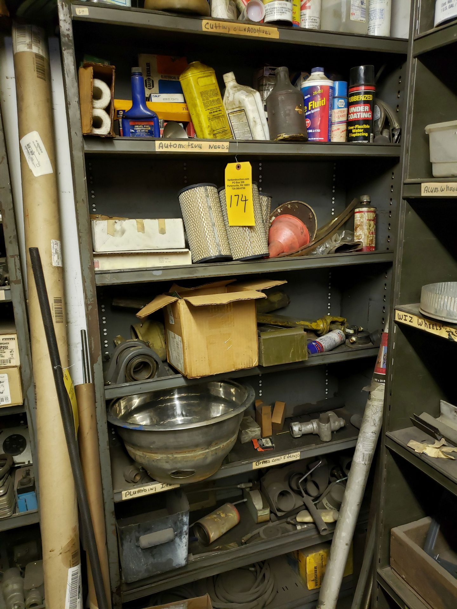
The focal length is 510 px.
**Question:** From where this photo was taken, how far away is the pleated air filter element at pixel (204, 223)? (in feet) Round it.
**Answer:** 5 feet

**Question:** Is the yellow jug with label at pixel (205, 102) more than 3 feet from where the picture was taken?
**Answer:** Yes

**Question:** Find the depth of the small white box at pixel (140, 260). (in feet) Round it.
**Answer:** 5 feet

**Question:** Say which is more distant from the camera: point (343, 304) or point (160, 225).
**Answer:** Point (343, 304)

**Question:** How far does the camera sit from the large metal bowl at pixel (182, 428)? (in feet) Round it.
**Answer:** 5 feet

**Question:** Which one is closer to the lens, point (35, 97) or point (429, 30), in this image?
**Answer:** Point (429, 30)

